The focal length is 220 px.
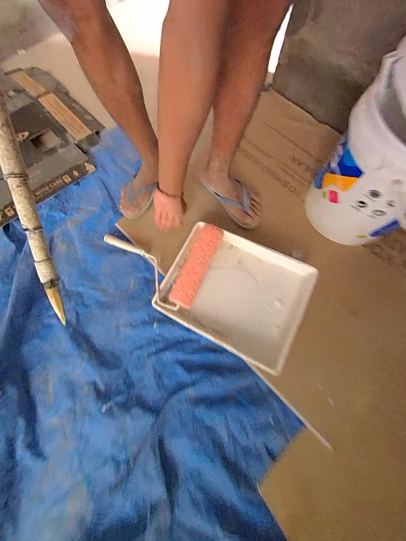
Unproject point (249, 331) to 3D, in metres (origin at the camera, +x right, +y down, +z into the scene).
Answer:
(0.120, 0.153, 0.572)

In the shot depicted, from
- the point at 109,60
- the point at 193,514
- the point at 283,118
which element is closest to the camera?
the point at 109,60

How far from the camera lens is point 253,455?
0.535 meters

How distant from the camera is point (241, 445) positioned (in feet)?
1.764

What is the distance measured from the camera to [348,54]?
2.085 ft

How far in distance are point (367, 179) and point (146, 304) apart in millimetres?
601

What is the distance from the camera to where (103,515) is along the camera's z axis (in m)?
0.488

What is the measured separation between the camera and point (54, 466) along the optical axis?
1.698 ft

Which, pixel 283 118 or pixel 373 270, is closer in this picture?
pixel 373 270

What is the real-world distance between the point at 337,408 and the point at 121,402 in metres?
0.573

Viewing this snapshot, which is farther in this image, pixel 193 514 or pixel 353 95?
pixel 353 95

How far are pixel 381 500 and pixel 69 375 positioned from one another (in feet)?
2.606

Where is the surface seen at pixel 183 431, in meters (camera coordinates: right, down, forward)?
(-0.046, 0.374, 0.529)

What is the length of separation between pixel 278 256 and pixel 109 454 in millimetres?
639

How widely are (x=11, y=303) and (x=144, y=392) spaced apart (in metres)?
0.400

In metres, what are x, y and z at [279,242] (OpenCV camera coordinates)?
(0.247, -0.096, 0.707)

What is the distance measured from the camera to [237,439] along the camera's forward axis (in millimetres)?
539

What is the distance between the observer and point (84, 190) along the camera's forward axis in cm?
70.7

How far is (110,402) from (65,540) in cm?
27.2

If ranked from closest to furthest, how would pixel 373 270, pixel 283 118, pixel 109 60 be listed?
pixel 109 60
pixel 373 270
pixel 283 118

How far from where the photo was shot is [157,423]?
528 millimetres

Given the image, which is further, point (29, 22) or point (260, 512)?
point (29, 22)

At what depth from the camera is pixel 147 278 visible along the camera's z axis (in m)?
0.639
